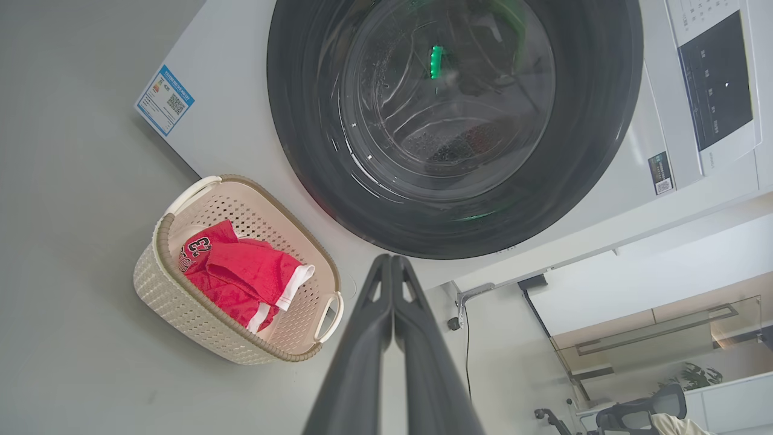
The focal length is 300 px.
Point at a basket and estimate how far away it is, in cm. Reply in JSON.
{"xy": [226, 197], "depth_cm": 46.5}
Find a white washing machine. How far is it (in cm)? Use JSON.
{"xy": [455, 127], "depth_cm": 47.7}
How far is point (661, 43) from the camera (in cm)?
33.5
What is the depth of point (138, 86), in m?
0.49
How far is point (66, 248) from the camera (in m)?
0.33
